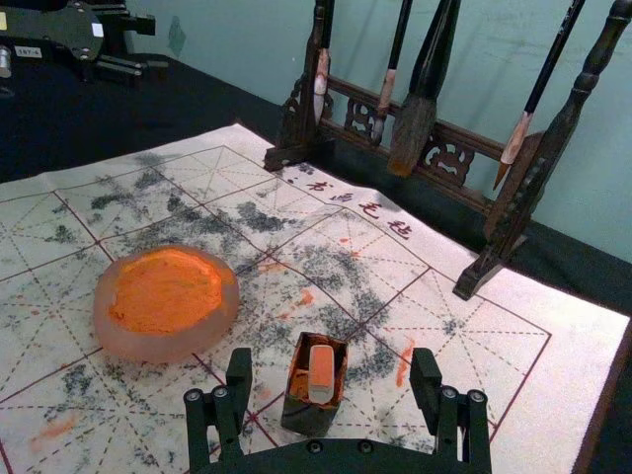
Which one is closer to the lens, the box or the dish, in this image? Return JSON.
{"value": "box"}
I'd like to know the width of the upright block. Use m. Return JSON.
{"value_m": 0.011}
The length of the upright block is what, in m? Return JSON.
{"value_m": 0.026}
